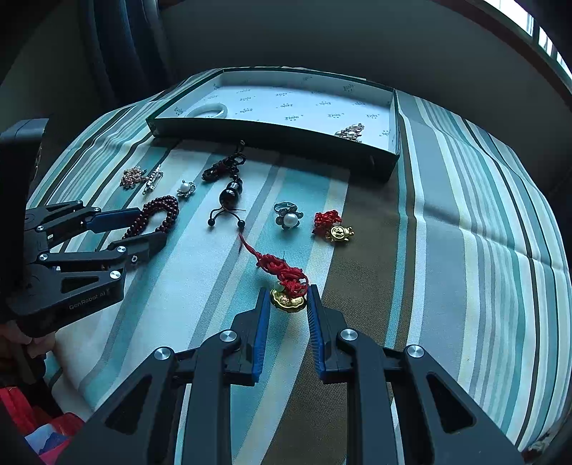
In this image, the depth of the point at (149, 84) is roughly 61 cm.
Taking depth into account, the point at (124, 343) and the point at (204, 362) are 12 cm apart.
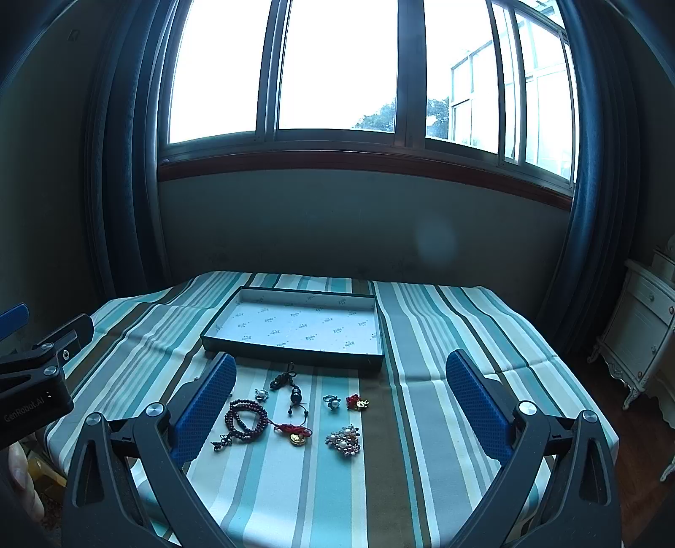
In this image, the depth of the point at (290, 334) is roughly 50 cm.
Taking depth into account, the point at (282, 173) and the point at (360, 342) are 69 cm apart.
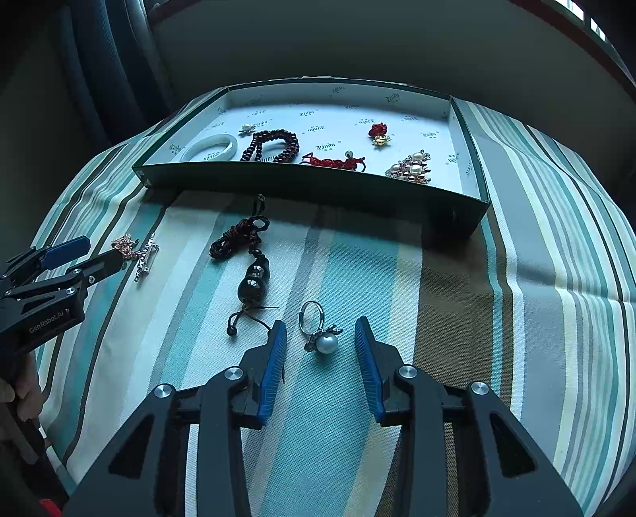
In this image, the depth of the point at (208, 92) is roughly 45 cm.
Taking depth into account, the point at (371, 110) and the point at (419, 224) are 19 cm apart.
